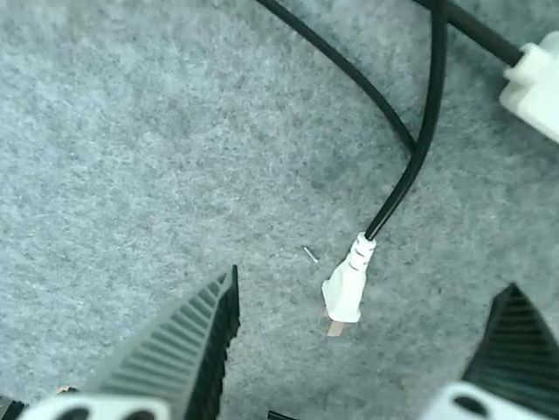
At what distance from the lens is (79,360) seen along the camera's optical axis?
0.221 m

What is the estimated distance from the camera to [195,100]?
0.145m

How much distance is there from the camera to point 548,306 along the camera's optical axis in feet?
0.661

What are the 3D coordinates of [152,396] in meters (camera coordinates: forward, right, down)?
(0.074, -0.023, 0.035)

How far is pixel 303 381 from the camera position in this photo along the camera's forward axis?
0.759ft

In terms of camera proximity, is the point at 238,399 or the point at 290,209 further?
the point at 238,399

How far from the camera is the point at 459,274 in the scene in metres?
0.189

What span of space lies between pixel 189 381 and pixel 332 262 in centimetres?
11.7

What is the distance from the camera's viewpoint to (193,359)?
8.2cm

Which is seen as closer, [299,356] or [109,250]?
[109,250]

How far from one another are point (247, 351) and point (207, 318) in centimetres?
13.4

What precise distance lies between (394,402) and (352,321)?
0.106 metres

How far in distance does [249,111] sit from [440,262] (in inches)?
4.45

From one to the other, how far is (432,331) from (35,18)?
0.221 metres

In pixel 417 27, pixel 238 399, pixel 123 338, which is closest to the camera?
pixel 417 27

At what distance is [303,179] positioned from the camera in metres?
0.162

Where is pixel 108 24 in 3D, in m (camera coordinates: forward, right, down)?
(0.131, -0.056, -0.062)

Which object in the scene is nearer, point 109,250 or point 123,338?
point 109,250

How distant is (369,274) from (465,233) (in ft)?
0.153

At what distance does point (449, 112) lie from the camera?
0.484 feet

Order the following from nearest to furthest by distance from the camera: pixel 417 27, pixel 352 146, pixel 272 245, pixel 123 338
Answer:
pixel 417 27, pixel 352 146, pixel 272 245, pixel 123 338

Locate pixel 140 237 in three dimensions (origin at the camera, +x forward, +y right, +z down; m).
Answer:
(0.177, -0.061, 0.012)

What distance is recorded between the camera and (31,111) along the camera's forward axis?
0.146m
